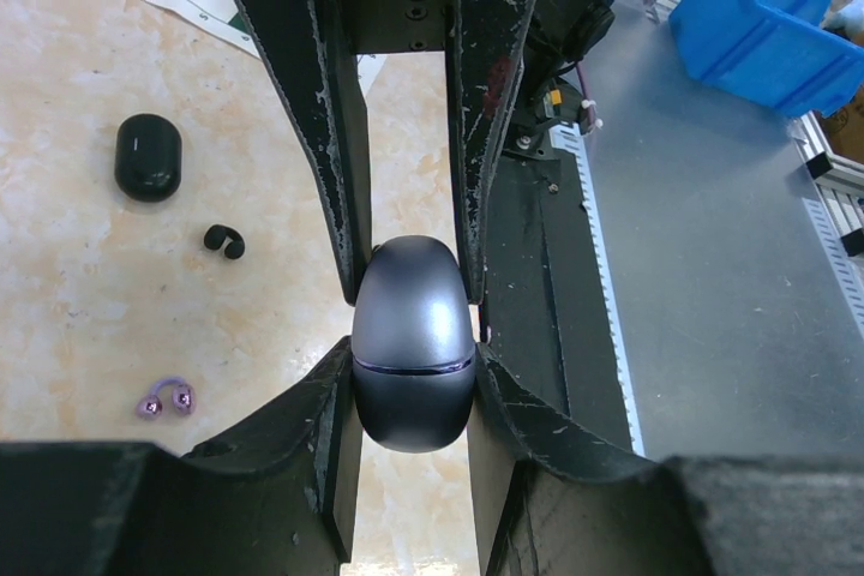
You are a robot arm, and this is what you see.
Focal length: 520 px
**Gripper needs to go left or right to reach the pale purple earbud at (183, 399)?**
left

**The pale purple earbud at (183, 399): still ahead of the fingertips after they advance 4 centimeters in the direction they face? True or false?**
true

